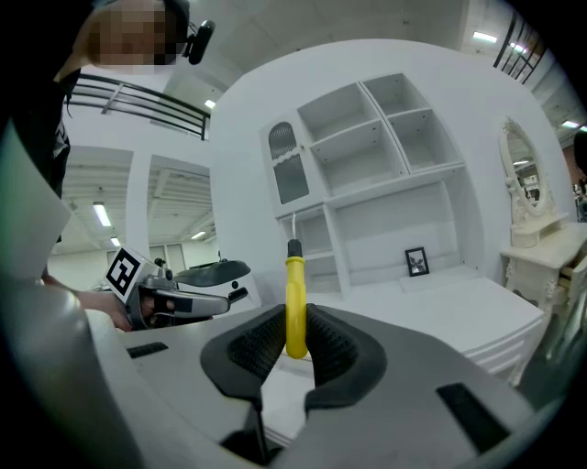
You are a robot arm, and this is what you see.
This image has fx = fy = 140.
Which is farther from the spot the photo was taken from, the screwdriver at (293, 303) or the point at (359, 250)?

The point at (359, 250) is the more distant one.

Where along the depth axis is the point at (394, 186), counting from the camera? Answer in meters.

Depth: 0.573 m.

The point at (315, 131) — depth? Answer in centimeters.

I'd estimate 88.5 cm.

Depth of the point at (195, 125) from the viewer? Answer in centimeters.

It's roughly 167.3 cm from the lens.

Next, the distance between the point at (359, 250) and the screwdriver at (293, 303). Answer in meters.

Best guess: 0.824 m.

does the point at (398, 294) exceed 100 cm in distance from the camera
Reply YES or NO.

NO

